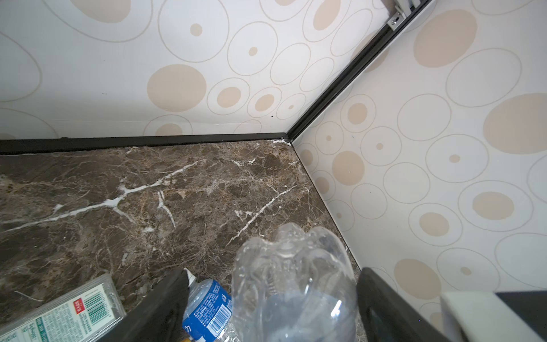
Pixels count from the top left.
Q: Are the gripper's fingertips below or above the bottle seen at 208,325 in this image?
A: Above.
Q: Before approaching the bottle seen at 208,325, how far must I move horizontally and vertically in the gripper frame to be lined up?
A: 8.1 cm left; 18.9 cm down.
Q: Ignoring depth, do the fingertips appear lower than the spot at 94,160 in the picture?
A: Yes.
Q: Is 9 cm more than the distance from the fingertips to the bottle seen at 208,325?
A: No.
